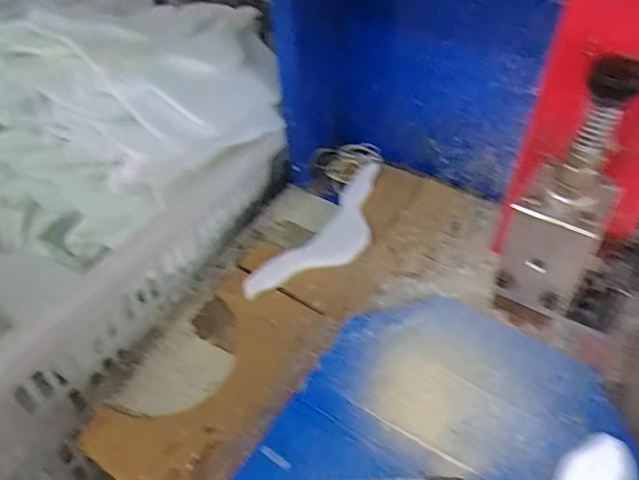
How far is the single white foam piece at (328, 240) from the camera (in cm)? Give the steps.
Endpoints: (244, 296), (380, 165)
True size ~ 22.6 cm
Size in the image = sqrt((380 - 244)**2 + (296 - 165)**2) = 189 px
Focal length ~ 520 px
Distance = focal length * true size / size in the image = 520 * 22.6 / 189 = 62.2 cm
